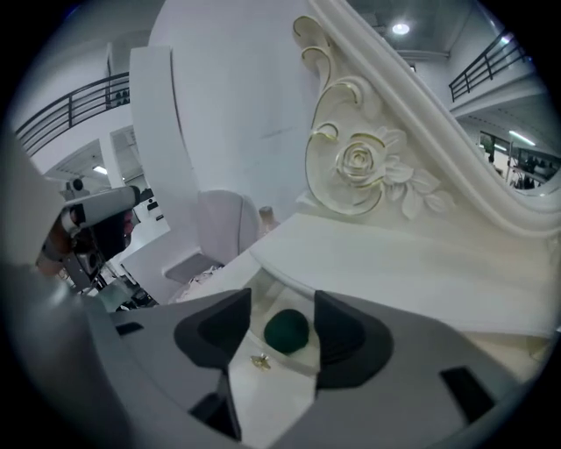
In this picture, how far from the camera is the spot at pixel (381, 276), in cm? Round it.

11 cm, roughly.

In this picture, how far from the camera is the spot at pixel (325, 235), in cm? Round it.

19 cm, roughly.

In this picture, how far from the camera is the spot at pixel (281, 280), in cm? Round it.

14 cm, roughly.

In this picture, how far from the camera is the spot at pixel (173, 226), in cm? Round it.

62 cm, roughly.

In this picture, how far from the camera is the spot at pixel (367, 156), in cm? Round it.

12 cm, roughly.

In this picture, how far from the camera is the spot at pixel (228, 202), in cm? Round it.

45 cm, roughly.

